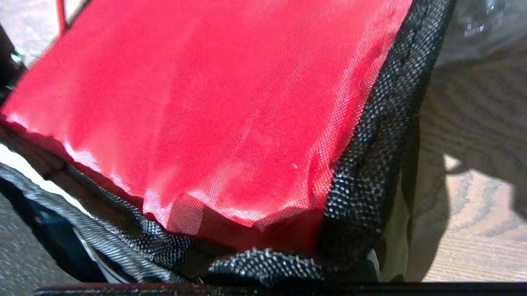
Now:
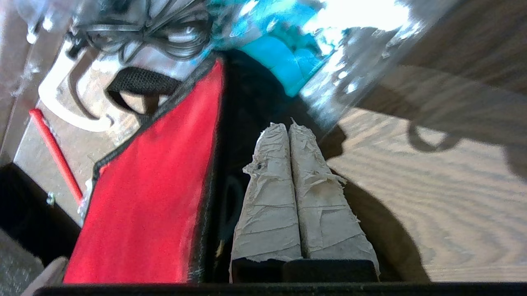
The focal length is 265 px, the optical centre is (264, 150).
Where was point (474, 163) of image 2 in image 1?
out of view
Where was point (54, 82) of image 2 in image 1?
out of view
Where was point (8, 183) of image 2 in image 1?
out of view
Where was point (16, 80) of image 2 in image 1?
out of view
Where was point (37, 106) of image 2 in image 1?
out of view
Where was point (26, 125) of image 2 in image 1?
out of view
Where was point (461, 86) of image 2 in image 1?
out of view
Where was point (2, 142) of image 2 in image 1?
out of view
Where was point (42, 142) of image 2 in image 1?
out of view
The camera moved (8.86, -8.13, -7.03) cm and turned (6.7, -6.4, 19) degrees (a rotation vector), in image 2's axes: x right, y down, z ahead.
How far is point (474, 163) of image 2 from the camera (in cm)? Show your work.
Match in image 1: out of view, so can't triangulate
Depth ≈ 16.2 cm
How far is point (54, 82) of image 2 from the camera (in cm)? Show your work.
Match in image 1: out of view, so can't triangulate
Depth ≈ 32.9 cm
